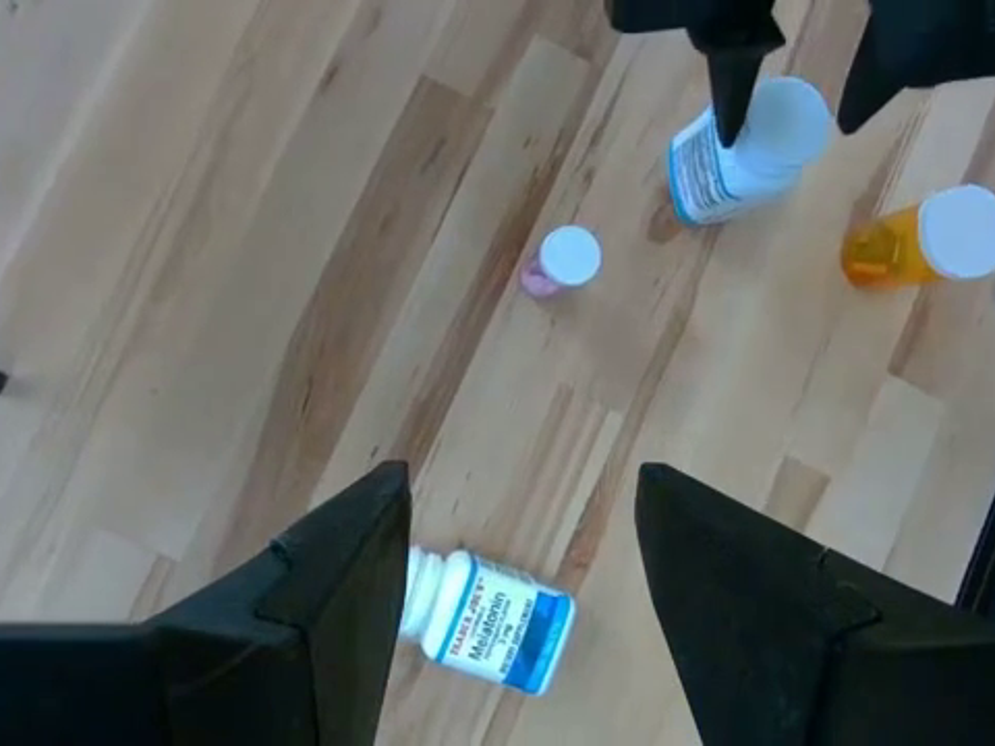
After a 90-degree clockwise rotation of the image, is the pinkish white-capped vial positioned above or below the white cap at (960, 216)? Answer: above
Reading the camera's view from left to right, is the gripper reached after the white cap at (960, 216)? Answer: no
